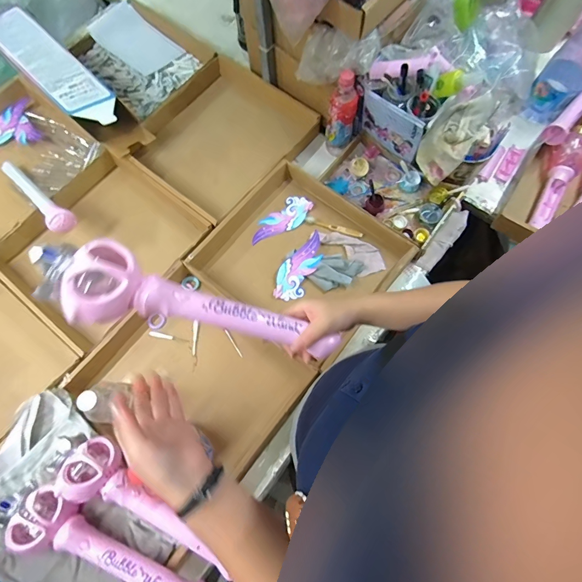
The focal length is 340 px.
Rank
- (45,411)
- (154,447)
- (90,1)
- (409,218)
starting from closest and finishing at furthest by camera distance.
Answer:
(154,447)
(45,411)
(409,218)
(90,1)

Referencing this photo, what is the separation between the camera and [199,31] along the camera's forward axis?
3.389 feet

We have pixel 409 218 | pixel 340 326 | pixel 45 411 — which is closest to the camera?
pixel 340 326

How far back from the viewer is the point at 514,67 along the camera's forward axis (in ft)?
2.627

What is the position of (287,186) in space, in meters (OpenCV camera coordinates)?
(-0.009, -0.262, 0.842)

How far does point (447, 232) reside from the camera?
81.6cm

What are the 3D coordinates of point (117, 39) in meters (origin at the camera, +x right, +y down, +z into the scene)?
(-0.480, -0.694, 0.931)

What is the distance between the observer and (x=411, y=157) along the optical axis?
794mm

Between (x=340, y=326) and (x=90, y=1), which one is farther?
(x=90, y=1)

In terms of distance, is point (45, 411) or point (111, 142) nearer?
point (45, 411)

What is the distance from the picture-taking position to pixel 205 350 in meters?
0.720

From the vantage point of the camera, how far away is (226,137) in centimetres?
87.0

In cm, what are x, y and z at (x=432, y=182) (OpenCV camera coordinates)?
(33.0, -25.4, 78.9)

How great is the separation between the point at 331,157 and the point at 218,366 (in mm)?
584

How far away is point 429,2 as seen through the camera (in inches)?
29.28

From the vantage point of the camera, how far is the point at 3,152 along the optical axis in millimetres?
859

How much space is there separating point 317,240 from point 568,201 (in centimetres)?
64.8

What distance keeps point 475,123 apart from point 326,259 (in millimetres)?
427

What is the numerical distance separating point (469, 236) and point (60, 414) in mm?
1180

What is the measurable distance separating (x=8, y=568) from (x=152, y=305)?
0.543 m

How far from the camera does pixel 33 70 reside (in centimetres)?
74.9

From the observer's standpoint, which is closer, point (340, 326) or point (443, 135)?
point (340, 326)

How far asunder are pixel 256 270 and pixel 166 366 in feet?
0.936
